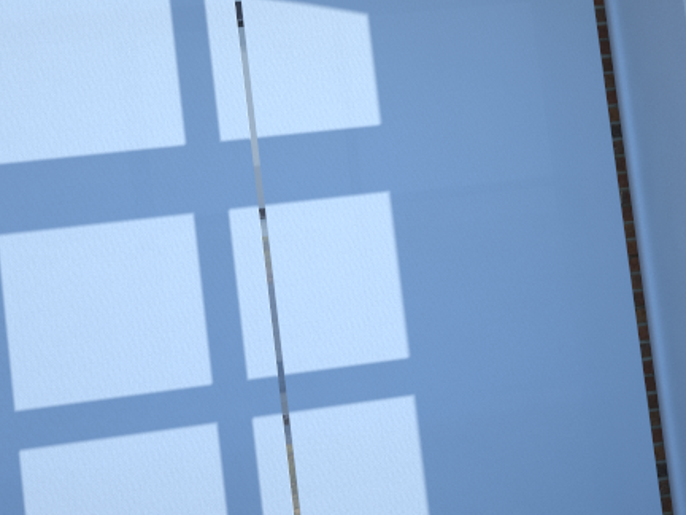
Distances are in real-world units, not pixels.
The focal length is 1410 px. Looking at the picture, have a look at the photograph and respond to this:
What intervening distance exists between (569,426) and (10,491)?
2.03 m

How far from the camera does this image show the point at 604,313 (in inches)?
209

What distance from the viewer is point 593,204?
17.5 feet

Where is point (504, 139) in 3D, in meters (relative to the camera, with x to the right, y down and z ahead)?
(0.61, -0.45, 5.30)

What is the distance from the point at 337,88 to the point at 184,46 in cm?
58

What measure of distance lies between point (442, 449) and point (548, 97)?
1382 millimetres

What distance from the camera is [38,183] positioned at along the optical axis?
508cm

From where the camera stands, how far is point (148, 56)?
5142 mm

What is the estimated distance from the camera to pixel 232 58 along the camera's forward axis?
5178mm

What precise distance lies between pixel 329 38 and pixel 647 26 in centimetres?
117

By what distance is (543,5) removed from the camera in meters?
5.34

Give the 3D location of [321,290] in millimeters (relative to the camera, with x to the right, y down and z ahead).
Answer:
(-77, 117, 5189)

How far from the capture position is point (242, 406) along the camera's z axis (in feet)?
16.9

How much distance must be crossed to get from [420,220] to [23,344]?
149cm

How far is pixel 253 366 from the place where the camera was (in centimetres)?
515

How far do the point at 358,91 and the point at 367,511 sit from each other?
154 cm

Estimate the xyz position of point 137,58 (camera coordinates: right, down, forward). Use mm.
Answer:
(-747, -727, 5137)

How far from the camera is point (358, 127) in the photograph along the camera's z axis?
206 inches
